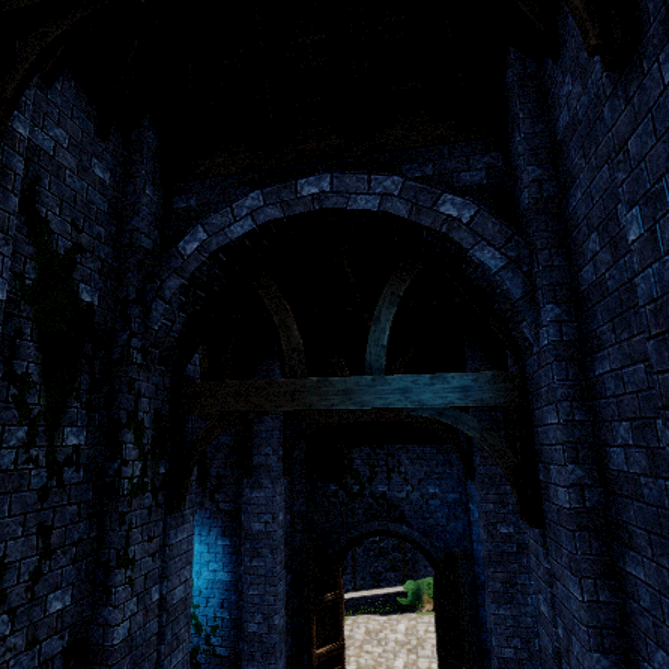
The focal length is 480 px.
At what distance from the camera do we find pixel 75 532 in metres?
4.77

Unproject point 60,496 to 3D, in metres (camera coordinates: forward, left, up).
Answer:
(4.57, 2.74, -1.61)

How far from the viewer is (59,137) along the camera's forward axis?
4.74 metres

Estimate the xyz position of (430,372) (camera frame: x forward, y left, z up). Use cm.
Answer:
(1485, -277, -109)

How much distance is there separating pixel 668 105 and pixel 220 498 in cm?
1137

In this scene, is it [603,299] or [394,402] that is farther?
[394,402]

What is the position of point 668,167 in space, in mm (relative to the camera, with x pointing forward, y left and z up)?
(2519, -1605, 821)

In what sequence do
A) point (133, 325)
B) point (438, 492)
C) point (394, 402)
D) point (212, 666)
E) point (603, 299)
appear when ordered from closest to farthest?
point (603, 299)
point (133, 325)
point (394, 402)
point (212, 666)
point (438, 492)

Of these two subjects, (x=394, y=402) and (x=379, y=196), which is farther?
(x=394, y=402)

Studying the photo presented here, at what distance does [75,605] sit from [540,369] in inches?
208

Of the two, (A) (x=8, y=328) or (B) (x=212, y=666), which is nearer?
(A) (x=8, y=328)

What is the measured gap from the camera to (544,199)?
16.8 feet

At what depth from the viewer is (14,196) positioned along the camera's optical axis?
12.3 ft

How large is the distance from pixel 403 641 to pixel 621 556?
1396 centimetres

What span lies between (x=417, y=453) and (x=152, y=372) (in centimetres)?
981

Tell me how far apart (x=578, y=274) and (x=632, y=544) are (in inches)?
89.9

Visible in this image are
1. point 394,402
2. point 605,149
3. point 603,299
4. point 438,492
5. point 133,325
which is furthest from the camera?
point 438,492

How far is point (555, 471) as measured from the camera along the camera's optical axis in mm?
4873

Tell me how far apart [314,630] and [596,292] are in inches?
457

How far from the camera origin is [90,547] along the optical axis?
499cm

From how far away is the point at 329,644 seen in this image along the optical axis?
12915mm

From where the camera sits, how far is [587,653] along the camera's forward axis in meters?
4.37

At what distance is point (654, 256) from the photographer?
2.72 m
